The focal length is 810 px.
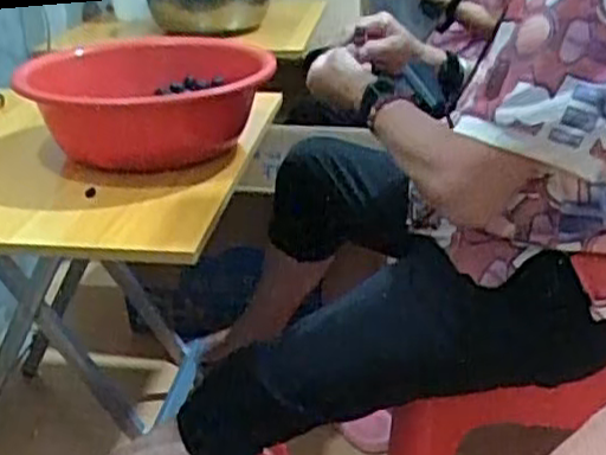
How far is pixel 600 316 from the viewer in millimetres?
905

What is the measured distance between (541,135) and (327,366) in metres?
0.37

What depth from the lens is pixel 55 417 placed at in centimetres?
137.1

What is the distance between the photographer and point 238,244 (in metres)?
1.35

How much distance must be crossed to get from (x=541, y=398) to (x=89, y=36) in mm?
1273

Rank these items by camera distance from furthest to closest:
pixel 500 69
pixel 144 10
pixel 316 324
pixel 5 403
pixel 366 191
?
pixel 144 10
pixel 5 403
pixel 366 191
pixel 316 324
pixel 500 69

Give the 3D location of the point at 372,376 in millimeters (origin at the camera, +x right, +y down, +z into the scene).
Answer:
(83, 179, 975)

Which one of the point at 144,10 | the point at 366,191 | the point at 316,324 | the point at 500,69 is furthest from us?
the point at 144,10

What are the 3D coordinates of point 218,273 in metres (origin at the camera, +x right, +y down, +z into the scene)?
(-0.148, 0.080, 1.407)

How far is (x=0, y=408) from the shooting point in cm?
132.0

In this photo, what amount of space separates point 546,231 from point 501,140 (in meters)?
0.15

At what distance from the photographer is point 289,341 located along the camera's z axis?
3.232 feet

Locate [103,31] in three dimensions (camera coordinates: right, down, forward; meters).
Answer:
(-0.436, -0.428, 1.751)

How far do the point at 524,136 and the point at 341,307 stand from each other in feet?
1.00

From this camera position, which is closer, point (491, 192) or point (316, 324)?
point (491, 192)

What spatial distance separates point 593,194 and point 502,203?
0.09 metres

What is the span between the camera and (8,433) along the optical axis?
1.32 m

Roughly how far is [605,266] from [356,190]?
1.252 feet

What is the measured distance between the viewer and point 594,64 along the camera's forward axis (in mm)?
778

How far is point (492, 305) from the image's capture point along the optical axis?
0.91 m

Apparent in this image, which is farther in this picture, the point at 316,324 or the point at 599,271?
the point at 316,324

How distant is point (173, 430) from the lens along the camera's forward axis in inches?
39.39

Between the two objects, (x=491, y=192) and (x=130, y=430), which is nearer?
(x=491, y=192)
